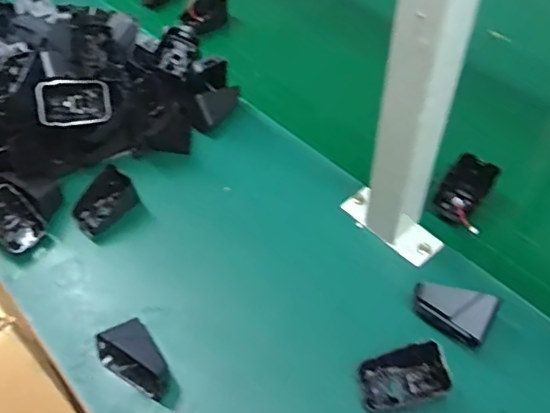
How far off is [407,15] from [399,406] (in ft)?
0.966

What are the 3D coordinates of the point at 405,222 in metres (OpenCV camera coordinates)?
(0.124, 0.015, 0.544)

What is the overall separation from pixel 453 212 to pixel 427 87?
8.24 inches

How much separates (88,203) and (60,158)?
0.070 metres

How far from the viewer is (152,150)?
2.183ft

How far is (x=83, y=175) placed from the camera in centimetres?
62.9

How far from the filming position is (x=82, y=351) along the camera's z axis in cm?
48.6

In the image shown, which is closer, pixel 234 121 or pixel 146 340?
pixel 146 340

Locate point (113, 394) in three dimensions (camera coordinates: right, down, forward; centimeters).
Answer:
(-13.8, 16.0, 47.3)

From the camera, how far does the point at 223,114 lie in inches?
26.57

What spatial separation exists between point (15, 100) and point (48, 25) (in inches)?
5.37

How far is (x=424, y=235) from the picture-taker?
57.0cm

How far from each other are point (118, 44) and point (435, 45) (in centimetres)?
41.6

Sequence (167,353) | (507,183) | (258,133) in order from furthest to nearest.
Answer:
1. (507,183)
2. (258,133)
3. (167,353)

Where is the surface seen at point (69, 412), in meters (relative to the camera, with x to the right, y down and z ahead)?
(-0.170, 0.171, 0.458)

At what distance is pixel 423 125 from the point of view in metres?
0.437

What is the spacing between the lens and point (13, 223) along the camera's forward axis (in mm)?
586

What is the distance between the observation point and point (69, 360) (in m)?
0.481

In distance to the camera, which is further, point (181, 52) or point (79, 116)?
point (181, 52)

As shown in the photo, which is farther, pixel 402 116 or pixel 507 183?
pixel 507 183

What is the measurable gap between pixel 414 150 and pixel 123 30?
16.09 inches

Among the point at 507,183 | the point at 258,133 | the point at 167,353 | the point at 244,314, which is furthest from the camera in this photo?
the point at 507,183

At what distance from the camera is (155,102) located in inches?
25.40
